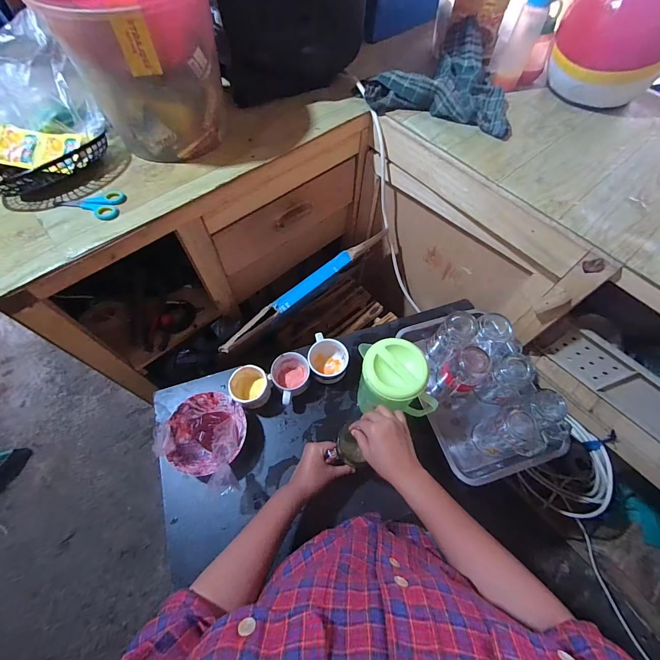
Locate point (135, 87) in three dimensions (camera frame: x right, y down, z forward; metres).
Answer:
(-0.322, -0.400, 0.540)

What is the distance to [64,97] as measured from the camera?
1.836 ft

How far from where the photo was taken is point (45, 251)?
0.520 metres

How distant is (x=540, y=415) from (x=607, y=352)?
25.9 centimetres

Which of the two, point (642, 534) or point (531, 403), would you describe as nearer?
point (531, 403)

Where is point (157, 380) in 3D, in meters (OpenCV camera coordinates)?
(-0.442, 0.129, 0.841)

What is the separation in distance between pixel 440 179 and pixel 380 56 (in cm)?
47.3

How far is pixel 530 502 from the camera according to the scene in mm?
1252

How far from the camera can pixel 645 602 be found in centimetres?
104.2

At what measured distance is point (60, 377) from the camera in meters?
1.555

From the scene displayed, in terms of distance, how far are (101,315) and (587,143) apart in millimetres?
1159

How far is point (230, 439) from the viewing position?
2.035 feet

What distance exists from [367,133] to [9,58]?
658mm

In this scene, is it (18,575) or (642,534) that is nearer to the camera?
(642,534)

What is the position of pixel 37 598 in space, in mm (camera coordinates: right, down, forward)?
(-1064, 977, 1189)

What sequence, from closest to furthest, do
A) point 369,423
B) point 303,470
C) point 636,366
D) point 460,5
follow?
point 369,423 < point 303,470 < point 636,366 < point 460,5

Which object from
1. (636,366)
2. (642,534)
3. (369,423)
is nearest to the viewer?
(369,423)

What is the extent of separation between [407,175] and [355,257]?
0.224m

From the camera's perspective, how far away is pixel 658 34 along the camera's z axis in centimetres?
58.2

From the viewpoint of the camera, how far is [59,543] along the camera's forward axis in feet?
4.269

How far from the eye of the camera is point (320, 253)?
1.090 meters

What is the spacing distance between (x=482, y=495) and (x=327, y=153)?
140.0 cm

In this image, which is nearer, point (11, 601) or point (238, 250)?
point (238, 250)
